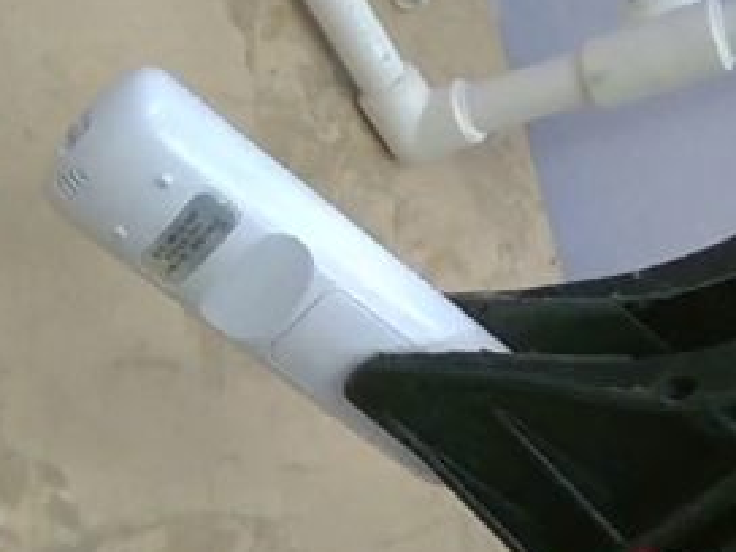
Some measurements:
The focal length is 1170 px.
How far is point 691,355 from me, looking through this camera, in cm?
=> Approximately 27.9 cm.
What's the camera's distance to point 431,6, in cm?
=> Approximately 70.6 cm.
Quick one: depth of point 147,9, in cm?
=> Approximately 47.3 cm.
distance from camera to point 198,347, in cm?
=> Approximately 45.0 cm.
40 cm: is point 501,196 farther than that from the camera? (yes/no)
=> Yes.
